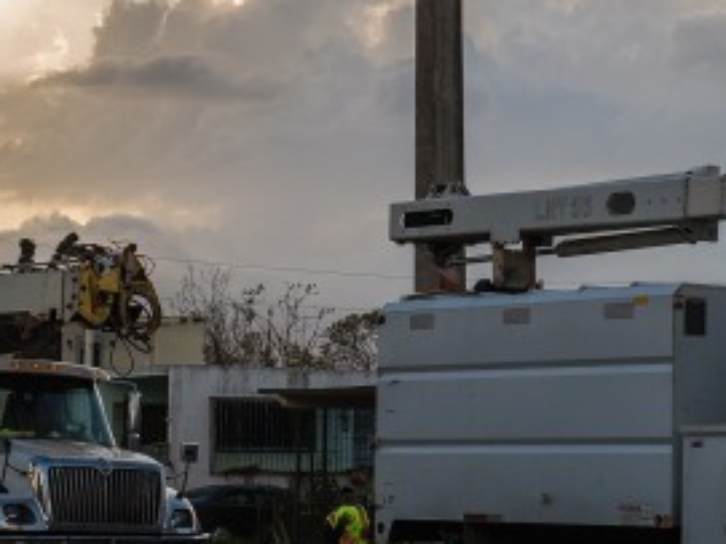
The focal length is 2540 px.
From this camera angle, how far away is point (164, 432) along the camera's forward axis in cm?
5158

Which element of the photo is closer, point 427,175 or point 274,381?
point 427,175

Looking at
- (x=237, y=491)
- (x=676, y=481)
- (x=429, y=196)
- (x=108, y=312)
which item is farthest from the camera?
(x=237, y=491)

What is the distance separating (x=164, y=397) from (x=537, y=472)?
121ft

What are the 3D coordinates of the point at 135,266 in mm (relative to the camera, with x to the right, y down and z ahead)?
(-2152, -56, 24403)

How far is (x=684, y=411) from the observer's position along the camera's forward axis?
16092 mm

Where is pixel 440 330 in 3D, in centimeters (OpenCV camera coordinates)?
(55, 41, 1789)

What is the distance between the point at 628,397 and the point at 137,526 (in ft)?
24.2

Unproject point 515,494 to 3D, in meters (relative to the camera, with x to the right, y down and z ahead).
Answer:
(1.03, 1.49, 17.12)

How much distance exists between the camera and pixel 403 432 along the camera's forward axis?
59.3 feet

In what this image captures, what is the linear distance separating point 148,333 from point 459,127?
462 centimetres

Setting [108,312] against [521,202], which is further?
[108,312]

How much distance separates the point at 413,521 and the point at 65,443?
601cm

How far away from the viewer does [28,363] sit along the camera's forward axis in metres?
23.2

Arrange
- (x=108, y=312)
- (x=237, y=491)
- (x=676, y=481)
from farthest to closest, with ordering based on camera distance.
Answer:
(x=237, y=491) > (x=108, y=312) > (x=676, y=481)

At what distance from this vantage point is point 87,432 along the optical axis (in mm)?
23567

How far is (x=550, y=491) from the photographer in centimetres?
1686

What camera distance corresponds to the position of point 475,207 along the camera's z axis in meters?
18.9

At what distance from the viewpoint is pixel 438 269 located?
1976 cm

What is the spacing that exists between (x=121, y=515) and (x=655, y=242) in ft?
21.6

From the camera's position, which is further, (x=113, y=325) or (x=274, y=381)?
(x=274, y=381)

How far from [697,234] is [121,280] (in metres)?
7.99

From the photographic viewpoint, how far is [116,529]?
22380mm
